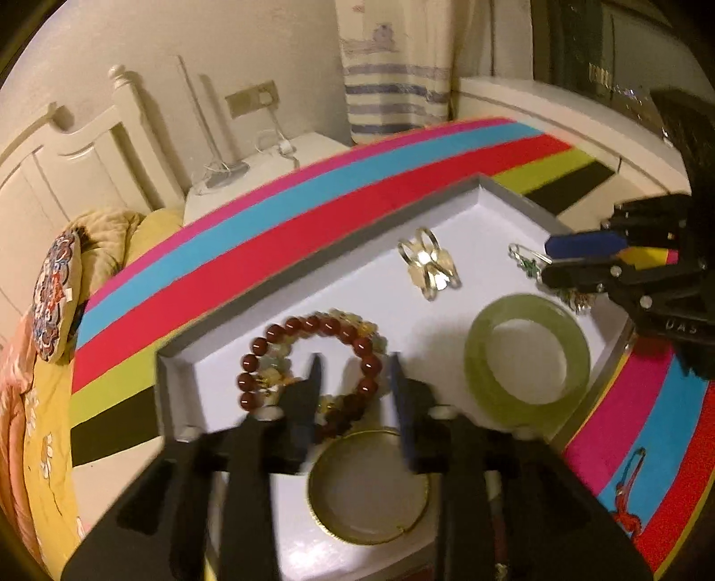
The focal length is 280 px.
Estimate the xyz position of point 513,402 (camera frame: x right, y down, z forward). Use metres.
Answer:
(0.073, 0.051, 0.108)

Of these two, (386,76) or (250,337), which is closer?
(250,337)

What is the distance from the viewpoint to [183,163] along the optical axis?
2.393ft

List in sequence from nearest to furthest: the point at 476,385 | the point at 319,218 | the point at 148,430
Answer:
the point at 476,385 < the point at 148,430 < the point at 319,218

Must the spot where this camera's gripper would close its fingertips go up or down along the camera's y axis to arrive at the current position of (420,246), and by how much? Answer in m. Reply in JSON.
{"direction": "up", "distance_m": 0.065}

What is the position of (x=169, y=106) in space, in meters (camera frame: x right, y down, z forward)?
(-0.600, -0.603, 0.571)

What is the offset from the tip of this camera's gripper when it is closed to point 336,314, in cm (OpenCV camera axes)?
(-1.2, -2.3, 3.5)

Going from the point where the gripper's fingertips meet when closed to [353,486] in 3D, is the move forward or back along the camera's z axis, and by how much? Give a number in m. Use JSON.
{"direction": "back", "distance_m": 0.021}

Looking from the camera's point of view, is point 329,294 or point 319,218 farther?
point 319,218

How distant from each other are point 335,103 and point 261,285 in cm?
98.1

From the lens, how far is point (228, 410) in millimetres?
144

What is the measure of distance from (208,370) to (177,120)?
2.973 ft

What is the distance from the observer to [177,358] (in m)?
0.156

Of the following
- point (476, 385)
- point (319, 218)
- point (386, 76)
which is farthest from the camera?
point (386, 76)

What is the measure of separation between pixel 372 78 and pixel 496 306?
71.6 centimetres

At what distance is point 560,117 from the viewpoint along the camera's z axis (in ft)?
1.001

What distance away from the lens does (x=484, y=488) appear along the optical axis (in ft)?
0.151

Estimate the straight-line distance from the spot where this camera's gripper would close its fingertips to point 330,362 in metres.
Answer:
0.029

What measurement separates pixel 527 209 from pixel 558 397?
142mm

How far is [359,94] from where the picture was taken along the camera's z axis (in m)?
0.613

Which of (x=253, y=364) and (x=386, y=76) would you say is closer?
(x=253, y=364)

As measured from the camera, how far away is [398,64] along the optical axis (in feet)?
1.752

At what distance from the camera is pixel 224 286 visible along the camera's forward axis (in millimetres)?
217

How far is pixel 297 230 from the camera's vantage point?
9.73 inches

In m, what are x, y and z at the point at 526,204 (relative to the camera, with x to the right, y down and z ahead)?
(0.132, -0.070, 0.179)

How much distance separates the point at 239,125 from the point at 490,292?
951mm

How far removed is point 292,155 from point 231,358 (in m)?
0.743
